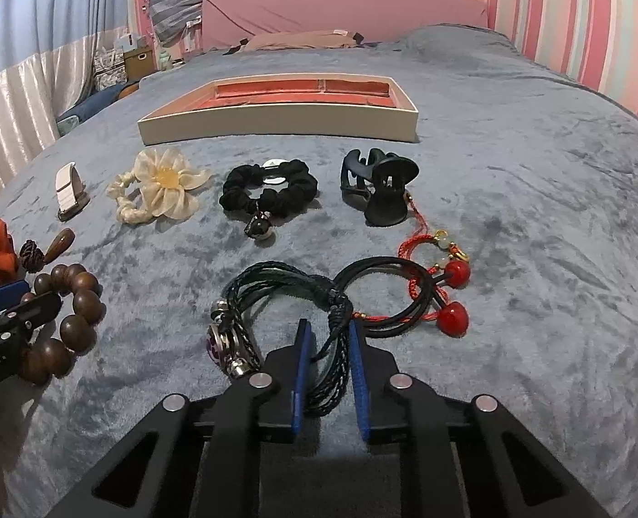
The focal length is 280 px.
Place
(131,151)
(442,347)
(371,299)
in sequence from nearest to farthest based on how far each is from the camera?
(442,347) → (371,299) → (131,151)

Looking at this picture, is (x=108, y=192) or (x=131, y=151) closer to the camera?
(x=108, y=192)

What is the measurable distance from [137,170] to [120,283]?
84mm

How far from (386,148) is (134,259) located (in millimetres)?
235

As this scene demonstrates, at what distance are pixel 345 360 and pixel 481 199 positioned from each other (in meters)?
0.173

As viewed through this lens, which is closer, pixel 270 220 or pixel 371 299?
pixel 371 299

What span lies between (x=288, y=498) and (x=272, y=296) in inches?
3.74

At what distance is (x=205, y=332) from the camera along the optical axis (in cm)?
12.3

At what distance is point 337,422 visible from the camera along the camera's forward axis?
0.095 meters

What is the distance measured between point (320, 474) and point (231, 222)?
5.94 inches

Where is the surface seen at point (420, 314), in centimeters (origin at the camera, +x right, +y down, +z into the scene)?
(5.0, 2.7, 13.0)

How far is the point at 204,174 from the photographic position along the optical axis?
0.197 m

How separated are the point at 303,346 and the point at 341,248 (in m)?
0.079

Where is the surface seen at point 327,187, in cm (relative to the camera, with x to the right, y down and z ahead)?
(0.6, -5.3, 20.4)

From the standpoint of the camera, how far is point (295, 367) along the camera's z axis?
0.280ft

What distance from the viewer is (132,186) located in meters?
0.216

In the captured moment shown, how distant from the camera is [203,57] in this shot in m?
1.238

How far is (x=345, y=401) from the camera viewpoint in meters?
0.101

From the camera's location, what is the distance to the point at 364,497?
2.90 inches

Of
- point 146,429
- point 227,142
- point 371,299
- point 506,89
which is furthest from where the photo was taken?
point 506,89

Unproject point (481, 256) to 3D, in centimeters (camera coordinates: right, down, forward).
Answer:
(10.4, -0.1, 15.9)

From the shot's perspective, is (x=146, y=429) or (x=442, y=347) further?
(x=442, y=347)

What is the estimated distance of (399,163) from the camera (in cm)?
15.9
